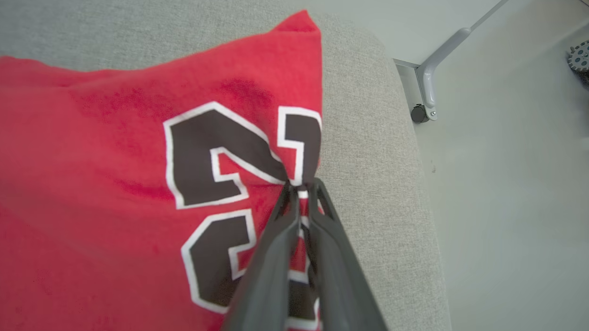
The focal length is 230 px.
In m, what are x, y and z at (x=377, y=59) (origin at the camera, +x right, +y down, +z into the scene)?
(0.100, -0.127, 0.279)

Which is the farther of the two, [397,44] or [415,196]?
[397,44]

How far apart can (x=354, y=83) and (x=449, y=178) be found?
0.585m

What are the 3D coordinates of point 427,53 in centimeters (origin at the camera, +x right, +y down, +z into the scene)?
(40.3, -34.2, 70.2)

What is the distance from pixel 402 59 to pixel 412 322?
0.746 m

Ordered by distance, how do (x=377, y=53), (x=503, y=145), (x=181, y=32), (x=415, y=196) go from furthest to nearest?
(x=503, y=145) > (x=377, y=53) > (x=415, y=196) > (x=181, y=32)

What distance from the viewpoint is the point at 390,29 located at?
616 millimetres

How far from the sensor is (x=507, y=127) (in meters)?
0.735

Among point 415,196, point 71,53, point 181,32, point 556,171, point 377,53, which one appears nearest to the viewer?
point 71,53

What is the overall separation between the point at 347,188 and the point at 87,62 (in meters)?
0.211

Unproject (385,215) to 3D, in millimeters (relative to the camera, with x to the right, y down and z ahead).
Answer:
(78, 43, 199)

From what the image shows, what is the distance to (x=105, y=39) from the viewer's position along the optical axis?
0.545 feet

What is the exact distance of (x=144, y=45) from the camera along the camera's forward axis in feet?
0.573

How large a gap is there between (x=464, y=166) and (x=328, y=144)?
68.3 cm

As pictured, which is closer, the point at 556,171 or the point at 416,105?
the point at 556,171

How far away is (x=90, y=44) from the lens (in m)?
0.161

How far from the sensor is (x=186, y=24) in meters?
0.195

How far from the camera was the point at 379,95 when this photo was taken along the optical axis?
0.250 meters

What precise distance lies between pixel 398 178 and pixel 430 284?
94 millimetres

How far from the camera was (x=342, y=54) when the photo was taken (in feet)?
0.824

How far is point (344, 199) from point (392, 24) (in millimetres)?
610

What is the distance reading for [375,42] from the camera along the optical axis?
0.972ft

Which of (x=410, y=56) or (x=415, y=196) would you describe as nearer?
(x=415, y=196)
